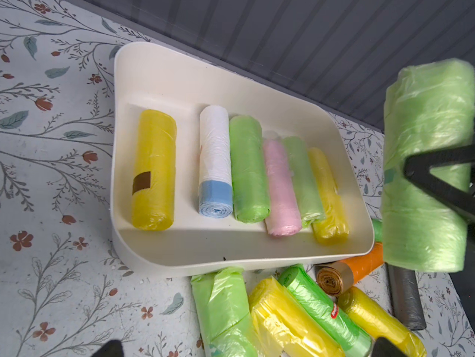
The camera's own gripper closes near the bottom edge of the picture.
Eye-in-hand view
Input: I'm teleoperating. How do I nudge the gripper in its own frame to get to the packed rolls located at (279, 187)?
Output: Right 4.9 cm, then down 4.7 cm, then forward 27.2 cm
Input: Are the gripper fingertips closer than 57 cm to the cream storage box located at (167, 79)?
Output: Yes
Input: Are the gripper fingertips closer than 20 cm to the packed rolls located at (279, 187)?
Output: No
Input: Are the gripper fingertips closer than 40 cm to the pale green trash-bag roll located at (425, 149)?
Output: Yes
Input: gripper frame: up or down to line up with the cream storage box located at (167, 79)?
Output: Up
